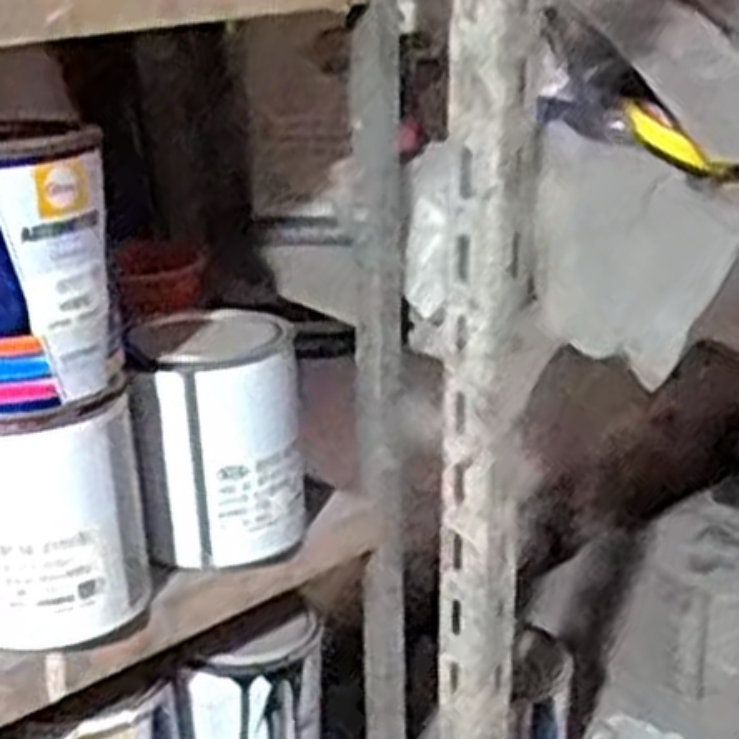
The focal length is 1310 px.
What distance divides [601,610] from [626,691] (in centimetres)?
14.8

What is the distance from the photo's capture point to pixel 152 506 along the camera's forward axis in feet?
2.45

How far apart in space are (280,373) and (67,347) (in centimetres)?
14.2

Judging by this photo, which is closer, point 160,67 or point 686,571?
point 160,67

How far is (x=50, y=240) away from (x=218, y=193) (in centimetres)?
39.8

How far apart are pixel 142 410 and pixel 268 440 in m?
0.08

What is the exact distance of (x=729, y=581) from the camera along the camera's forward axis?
121.0 centimetres

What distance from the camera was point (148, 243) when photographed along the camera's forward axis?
1.04 meters

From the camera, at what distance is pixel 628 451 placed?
5.810 ft

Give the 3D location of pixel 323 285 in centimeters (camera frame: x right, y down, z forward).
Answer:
(-3.2, -5.9, 92.2)

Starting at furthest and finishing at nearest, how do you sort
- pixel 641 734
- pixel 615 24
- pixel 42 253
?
1. pixel 615 24
2. pixel 42 253
3. pixel 641 734

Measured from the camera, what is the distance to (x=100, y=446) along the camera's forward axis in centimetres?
68.2

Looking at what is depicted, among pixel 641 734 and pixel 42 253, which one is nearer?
pixel 641 734

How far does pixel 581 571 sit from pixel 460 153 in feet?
2.61

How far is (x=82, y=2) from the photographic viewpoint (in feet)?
2.00

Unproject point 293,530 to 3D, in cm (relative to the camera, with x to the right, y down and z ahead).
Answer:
(-4.6, 9.8, 78.9)

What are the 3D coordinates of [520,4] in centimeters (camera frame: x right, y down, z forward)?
(8.2, -19.9, 72.7)

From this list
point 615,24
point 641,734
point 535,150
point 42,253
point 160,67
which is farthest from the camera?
point 615,24

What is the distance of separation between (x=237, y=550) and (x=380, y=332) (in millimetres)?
160

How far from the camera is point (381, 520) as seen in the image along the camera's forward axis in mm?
860

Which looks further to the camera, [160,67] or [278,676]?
[160,67]

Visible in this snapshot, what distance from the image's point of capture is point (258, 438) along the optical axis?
75.6cm

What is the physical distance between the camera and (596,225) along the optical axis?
0.78 m
